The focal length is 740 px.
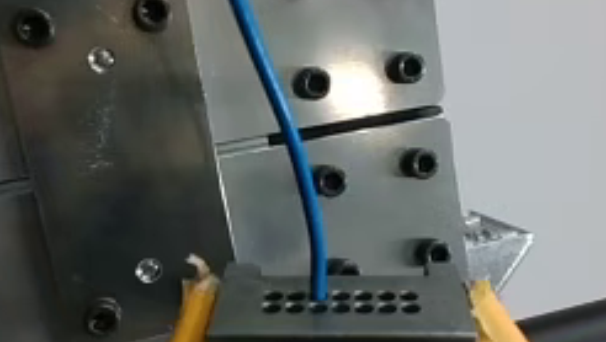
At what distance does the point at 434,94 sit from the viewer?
229 mm

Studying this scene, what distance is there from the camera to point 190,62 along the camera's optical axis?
207 mm

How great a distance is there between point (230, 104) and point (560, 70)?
131mm

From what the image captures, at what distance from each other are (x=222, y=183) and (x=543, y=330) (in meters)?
0.149

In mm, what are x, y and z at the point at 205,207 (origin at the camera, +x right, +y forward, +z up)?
(-28, 212, -11)

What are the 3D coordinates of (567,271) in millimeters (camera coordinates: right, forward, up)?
(105, 290, -40)

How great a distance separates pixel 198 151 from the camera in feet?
0.688

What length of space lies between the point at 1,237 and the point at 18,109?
0.036m

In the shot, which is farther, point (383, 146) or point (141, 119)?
point (383, 146)

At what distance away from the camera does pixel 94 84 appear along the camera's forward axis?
202 millimetres

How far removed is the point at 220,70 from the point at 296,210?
47 mm

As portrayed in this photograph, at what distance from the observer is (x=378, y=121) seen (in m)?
0.228

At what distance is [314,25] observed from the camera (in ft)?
0.719

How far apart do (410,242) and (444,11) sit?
3.24 inches

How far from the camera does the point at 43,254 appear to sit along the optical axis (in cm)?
20.8

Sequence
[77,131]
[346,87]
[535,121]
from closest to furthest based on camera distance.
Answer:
[77,131] < [346,87] < [535,121]

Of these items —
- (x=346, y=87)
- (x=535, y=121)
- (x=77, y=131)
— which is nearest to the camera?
(x=77, y=131)

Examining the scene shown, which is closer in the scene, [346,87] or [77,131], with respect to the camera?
[77,131]

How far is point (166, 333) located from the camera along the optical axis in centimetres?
21.3

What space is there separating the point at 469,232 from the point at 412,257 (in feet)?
0.128

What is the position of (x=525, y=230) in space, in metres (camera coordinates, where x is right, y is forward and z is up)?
(0.086, 0.283, -0.023)

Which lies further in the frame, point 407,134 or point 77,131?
point 407,134

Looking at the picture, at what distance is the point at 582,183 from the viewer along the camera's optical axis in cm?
28.5
